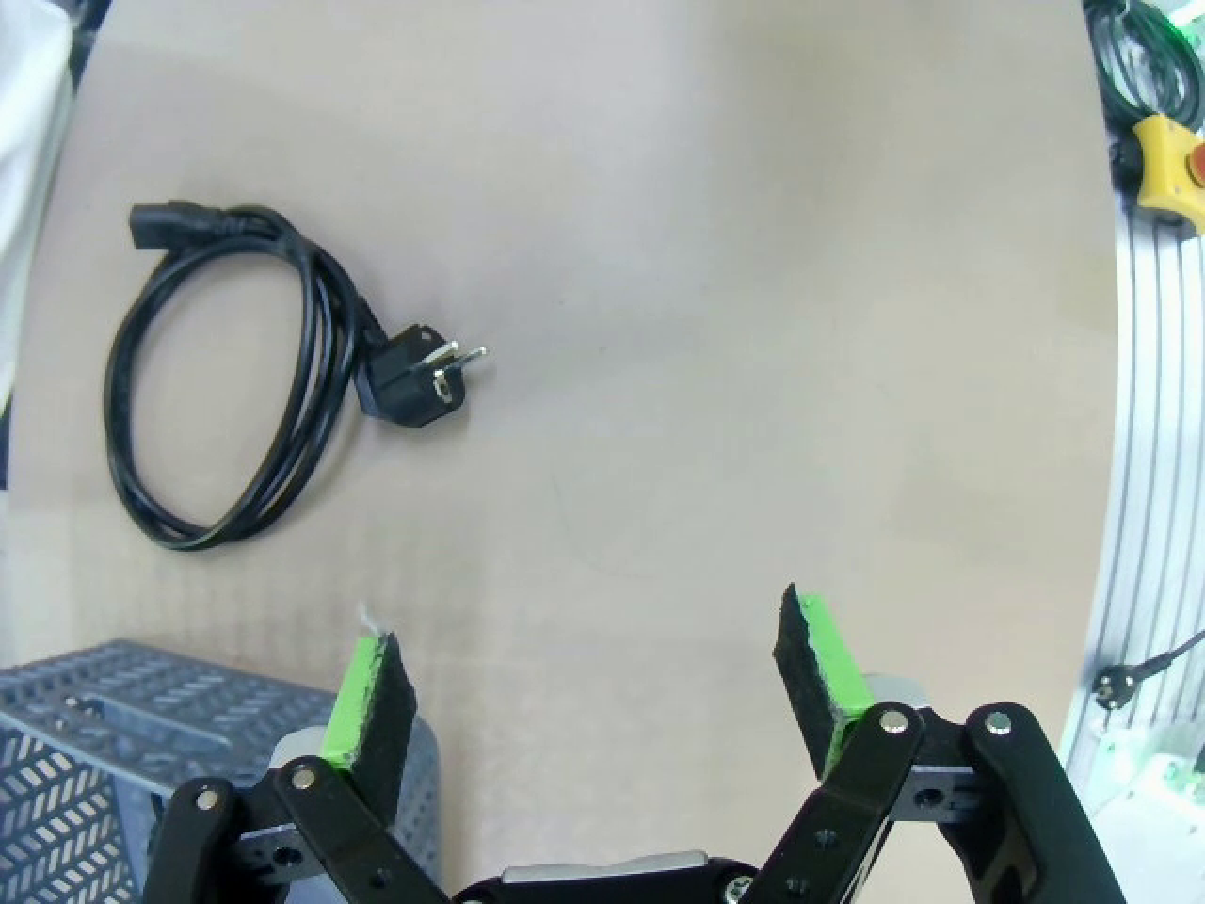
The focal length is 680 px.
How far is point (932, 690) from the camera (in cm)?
27.7
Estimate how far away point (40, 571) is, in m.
0.294
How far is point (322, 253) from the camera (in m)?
0.269
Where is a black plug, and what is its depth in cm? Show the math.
Pixel: (411, 375)
Endpoints: (364, 357), (463, 395)
Size in pixels = sqrt((463 - 364)^2 + (395 - 357)^2) = 106 px
Real size: about 4.3 cm
Distance = focal length * real size / size in pixels = 680 * 4.3 / 106 = 27.6 cm
